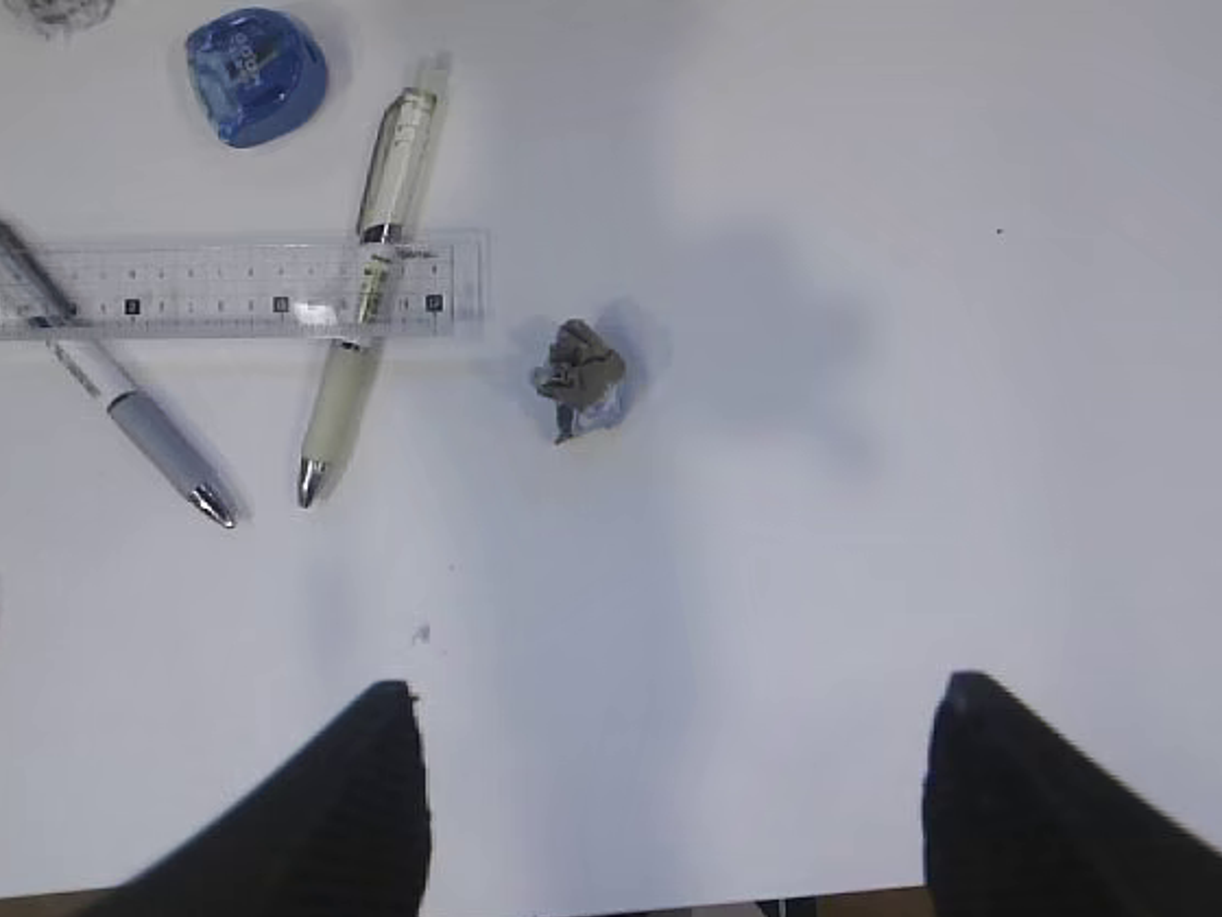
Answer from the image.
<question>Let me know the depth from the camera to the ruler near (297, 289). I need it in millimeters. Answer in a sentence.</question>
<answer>The camera is separated from the ruler near (297, 289) by 343 mm.</answer>
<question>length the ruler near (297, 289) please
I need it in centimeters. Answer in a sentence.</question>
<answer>The physical length of the ruler near (297, 289) comes to roughly 14 cm.</answer>
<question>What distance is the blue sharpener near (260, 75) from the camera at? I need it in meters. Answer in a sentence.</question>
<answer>The camera sees the blue sharpener near (260, 75) at a depth of 0.34 m.</answer>
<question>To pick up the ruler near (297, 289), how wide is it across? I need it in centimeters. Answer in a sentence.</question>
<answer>From the image, the width of the ruler near (297, 289) is estimated at 3 cm.</answer>
